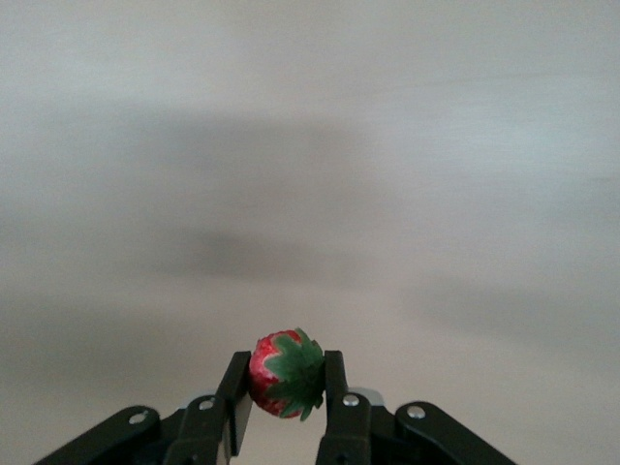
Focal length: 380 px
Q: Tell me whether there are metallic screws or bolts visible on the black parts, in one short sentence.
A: Yes, silver-coloured screw heads are visible on the black parts.
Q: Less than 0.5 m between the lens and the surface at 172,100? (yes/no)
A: yes
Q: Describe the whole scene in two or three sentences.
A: A black two-fingered gripper reaches in from the bottom edge, holding a red strawberry with green leaves between its fingertips. Behind it is a plain, pale greyish-beige surface with soft, blurry shadows and nothing else on it.
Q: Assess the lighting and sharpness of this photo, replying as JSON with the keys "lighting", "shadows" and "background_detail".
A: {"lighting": "soft and fairly dim", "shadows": "diffuse, with blurry edges", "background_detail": "smooth, with little visible texture"}
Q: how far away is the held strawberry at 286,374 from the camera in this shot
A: Approximately 0.136 m.
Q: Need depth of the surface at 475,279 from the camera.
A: Maybe 0.281 m.
